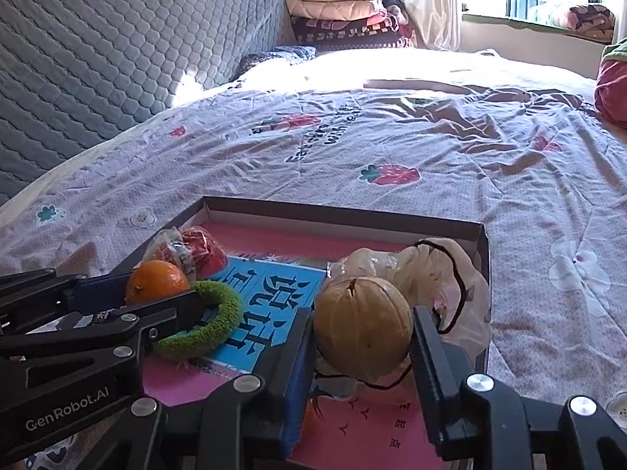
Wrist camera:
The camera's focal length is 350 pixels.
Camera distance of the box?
35.5 cm
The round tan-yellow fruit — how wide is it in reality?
3.0 cm
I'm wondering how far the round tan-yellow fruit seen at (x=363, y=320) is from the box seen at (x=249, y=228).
28.2 cm
